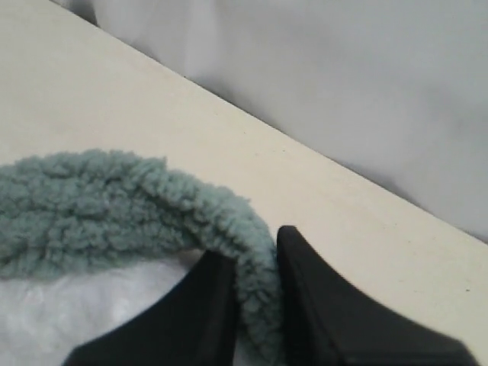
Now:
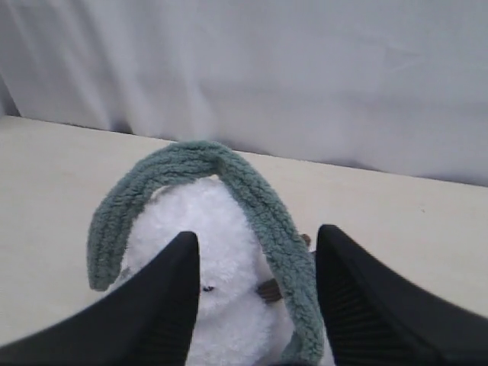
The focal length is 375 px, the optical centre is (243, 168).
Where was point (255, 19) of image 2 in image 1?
out of view
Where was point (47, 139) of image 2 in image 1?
out of view
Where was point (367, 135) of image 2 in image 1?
[429, 157]
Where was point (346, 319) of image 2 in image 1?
on the gripper
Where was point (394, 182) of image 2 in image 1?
[432, 230]
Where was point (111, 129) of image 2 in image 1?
[70, 8]
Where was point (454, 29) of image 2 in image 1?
out of view
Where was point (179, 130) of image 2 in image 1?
[164, 48]
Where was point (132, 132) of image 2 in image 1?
[96, 22]
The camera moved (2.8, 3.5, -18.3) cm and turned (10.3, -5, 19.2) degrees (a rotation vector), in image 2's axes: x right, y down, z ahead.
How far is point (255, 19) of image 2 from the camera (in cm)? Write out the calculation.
Match in image 1: out of view, so can't triangulate
Estimated depth ≈ 45.9 cm
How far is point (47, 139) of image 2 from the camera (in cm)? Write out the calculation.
Match in image 1: out of view, so can't triangulate
Estimated depth ≈ 66.4 cm
